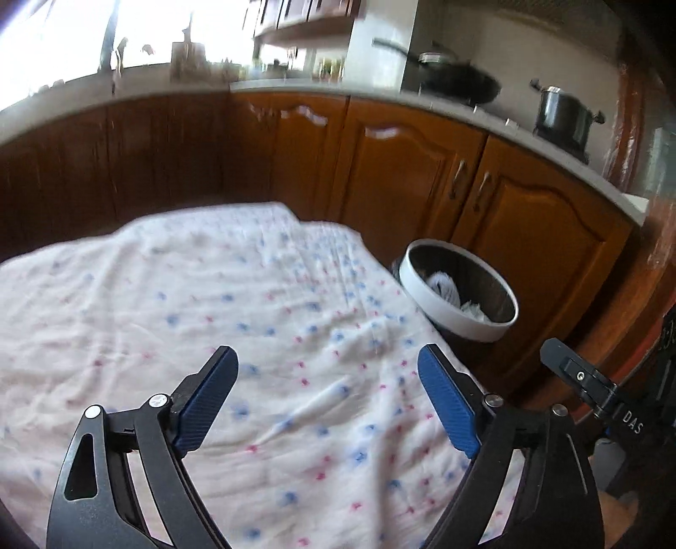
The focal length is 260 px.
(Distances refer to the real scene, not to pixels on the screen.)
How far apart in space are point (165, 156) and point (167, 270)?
1.257 metres

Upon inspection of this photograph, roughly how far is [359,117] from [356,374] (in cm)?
76.5

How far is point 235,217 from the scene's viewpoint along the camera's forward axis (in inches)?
21.77

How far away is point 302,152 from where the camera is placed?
936 mm

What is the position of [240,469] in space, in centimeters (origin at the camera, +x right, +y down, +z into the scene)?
(-6.1, 13.8, 14.2)

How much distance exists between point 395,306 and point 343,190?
652 millimetres

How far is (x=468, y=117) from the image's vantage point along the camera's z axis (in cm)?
47.0

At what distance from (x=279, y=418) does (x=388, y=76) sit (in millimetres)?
1197

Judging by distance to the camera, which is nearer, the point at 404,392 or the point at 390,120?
the point at 404,392

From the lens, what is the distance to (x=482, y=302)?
0.405 m

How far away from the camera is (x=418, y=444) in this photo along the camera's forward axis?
17.5 cm

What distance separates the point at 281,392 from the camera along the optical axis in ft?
0.666

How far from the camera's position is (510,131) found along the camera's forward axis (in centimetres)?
41.1

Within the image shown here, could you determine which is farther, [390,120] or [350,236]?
[390,120]

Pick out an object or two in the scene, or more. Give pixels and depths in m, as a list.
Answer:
- spotted cloth (190, 304): 0.260 m
- floral-clothed table (254, 304): 0.279 m

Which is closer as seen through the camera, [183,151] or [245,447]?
[245,447]

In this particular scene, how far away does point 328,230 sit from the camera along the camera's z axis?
43.4cm

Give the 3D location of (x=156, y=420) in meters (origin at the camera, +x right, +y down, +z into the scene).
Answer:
(-0.049, 0.042, 0.056)
